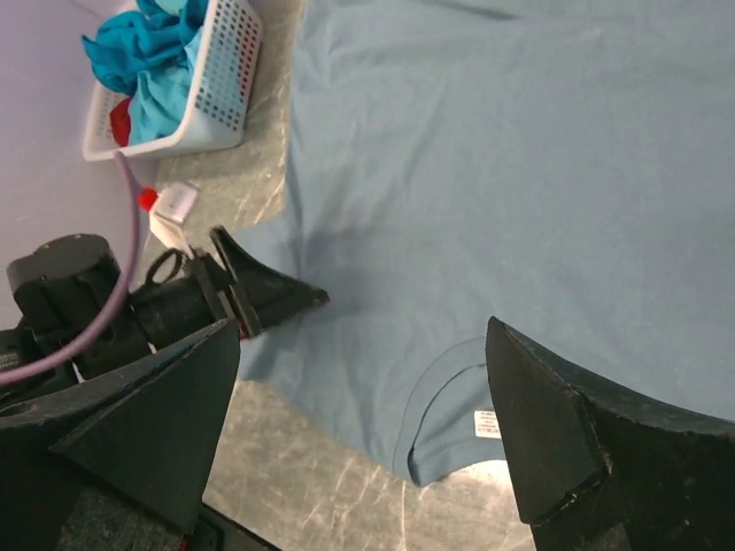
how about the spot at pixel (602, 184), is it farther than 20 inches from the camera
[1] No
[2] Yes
1
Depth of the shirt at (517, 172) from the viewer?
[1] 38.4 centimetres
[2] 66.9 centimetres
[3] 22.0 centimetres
1
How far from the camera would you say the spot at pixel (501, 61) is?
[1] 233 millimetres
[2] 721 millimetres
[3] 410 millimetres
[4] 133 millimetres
3
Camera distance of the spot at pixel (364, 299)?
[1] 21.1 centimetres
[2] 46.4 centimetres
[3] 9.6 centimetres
2
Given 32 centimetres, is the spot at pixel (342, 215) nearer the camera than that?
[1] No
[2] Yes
1
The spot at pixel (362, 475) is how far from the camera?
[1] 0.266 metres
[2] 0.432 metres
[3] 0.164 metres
2
